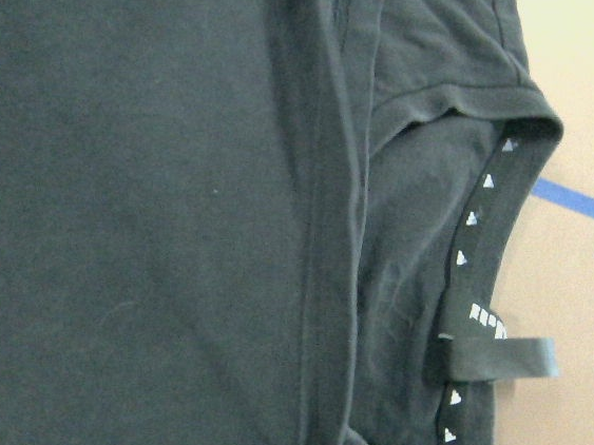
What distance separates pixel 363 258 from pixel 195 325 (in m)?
0.072

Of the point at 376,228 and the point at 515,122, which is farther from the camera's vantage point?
the point at 515,122

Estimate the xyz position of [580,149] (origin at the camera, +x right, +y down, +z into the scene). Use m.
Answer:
(0.145, -0.037, 0.252)

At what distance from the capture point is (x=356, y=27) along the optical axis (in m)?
0.207

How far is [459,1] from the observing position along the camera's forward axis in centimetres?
22.4

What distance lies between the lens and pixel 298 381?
0.186 metres

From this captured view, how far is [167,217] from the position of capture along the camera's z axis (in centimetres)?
18.1

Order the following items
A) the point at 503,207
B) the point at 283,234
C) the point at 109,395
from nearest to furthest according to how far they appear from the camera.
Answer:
the point at 109,395, the point at 283,234, the point at 503,207

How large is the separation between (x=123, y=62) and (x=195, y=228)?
69 mm

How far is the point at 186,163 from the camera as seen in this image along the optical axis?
7.35 inches

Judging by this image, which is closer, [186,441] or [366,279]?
[186,441]

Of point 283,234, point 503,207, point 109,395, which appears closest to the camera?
point 109,395

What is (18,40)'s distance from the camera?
0.174m

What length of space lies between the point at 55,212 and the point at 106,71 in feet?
0.184

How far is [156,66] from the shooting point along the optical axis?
189 mm

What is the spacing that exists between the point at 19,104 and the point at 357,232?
135mm

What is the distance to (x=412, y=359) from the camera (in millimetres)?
204

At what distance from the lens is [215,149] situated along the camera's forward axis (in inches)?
7.52

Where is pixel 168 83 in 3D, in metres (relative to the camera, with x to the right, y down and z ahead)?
(-0.050, -0.054, 0.190)

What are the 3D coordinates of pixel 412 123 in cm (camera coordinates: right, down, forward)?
(5.1, -4.4, 21.8)

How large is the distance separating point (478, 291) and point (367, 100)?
0.096 meters

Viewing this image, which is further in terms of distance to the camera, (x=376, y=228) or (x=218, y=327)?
(x=376, y=228)

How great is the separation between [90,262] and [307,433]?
10.3 cm
